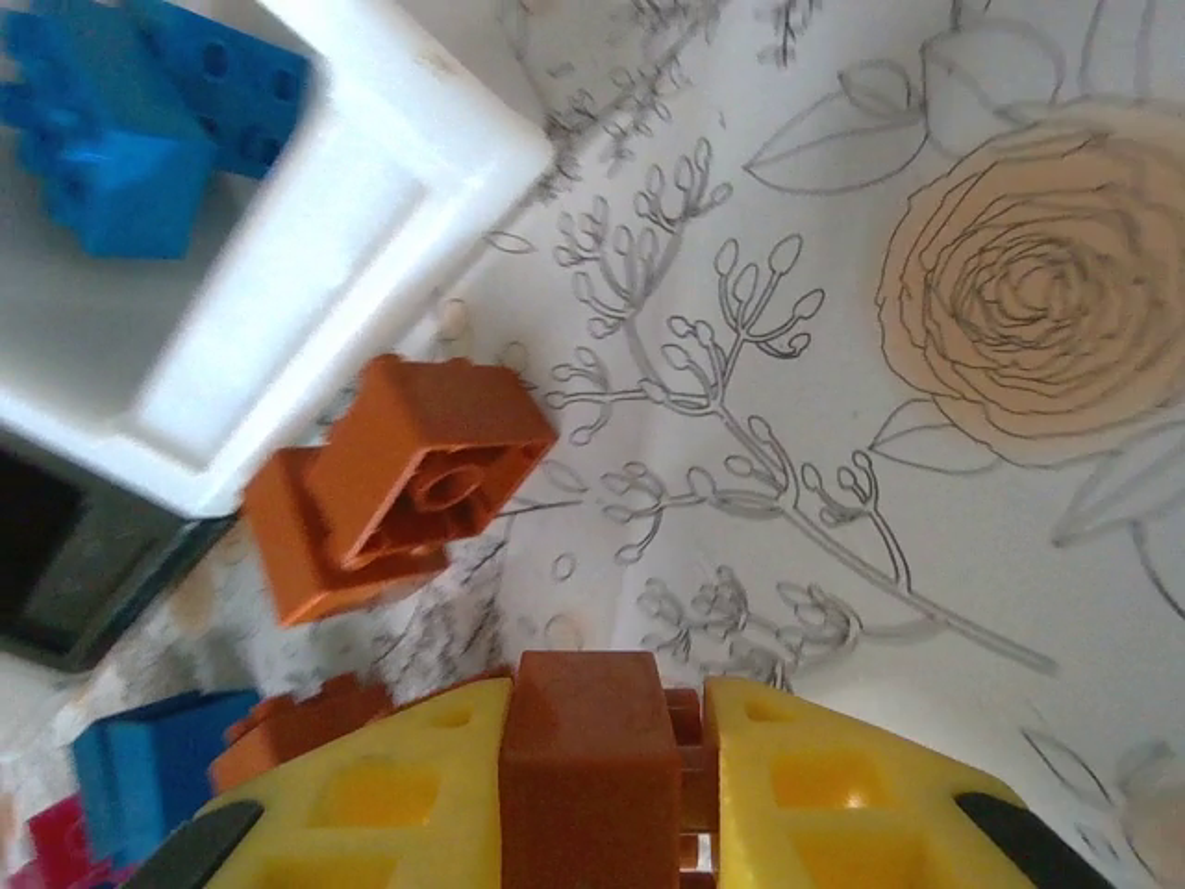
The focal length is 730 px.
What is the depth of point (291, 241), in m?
0.11
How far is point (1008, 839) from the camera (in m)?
0.06
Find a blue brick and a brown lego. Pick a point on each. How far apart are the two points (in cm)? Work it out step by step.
Blue brick: pixel (113, 139), depth ≈ 13.8 cm
Brown lego: pixel (356, 517), depth ≈ 12.5 cm
Offset in the image plane ≈ 8.8 cm
Depth offset = 13.8 - 12.5 = 1.3 cm
Straight-line distance = √(offset in the image plane² + depth offset²) = √(8.8² + 1.3²) = 8.9 cm
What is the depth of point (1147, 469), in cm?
8.1
